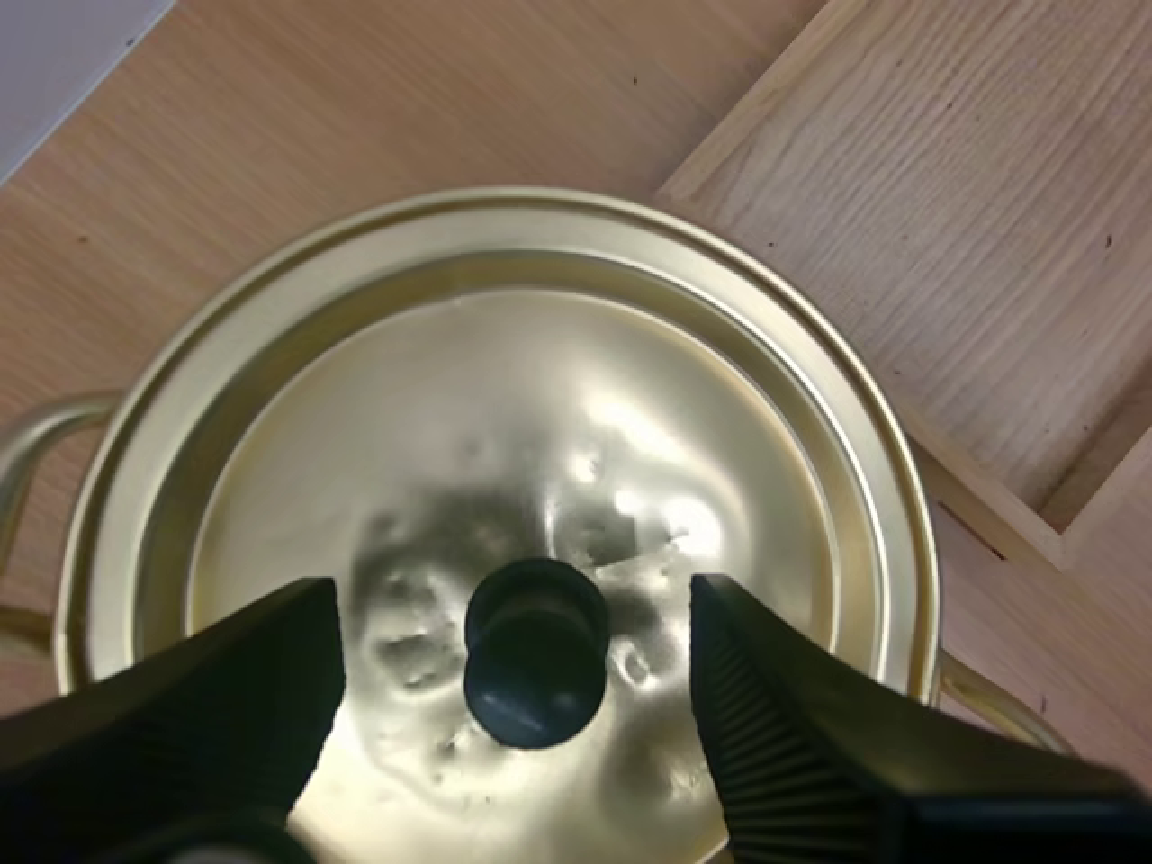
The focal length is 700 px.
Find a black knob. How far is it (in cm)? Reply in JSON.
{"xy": [535, 648], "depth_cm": 11.3}
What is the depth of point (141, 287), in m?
0.205
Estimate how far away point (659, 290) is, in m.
0.139
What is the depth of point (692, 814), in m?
0.143
